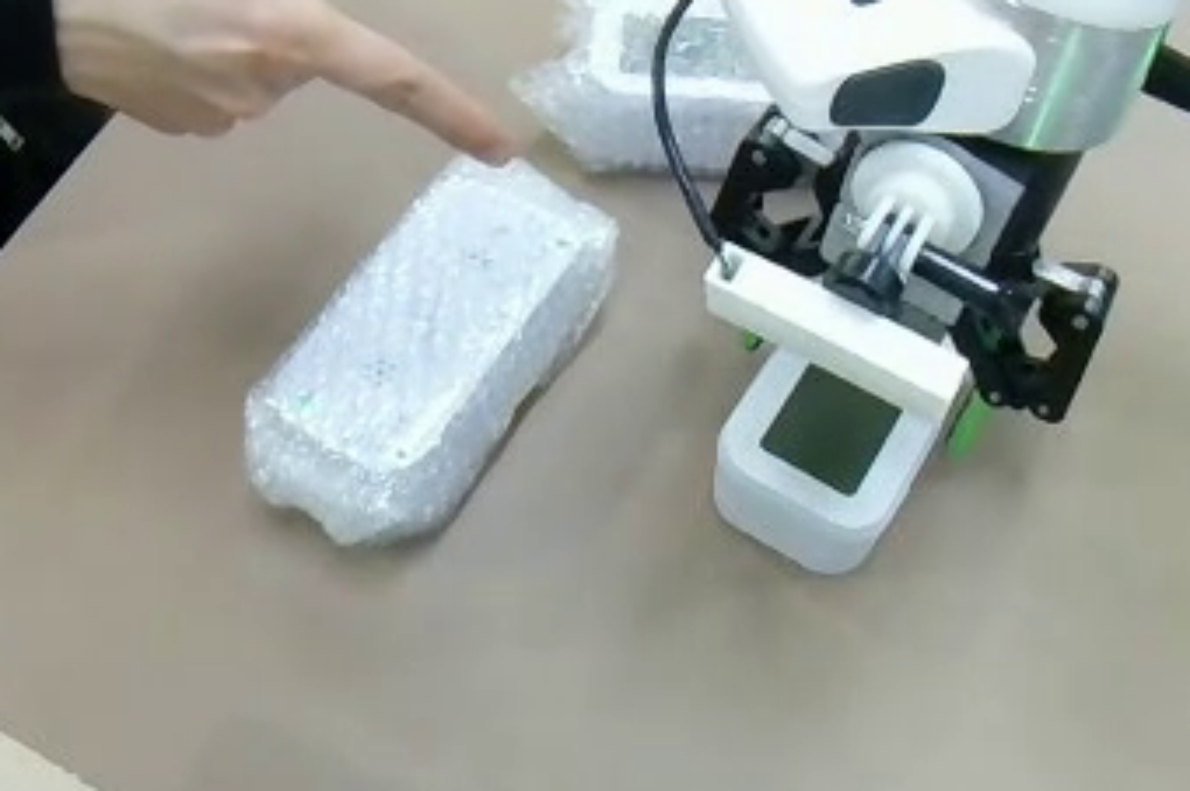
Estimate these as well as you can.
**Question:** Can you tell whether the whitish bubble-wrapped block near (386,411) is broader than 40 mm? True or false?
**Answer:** true

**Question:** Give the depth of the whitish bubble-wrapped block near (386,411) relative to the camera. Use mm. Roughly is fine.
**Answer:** approximately 472 mm

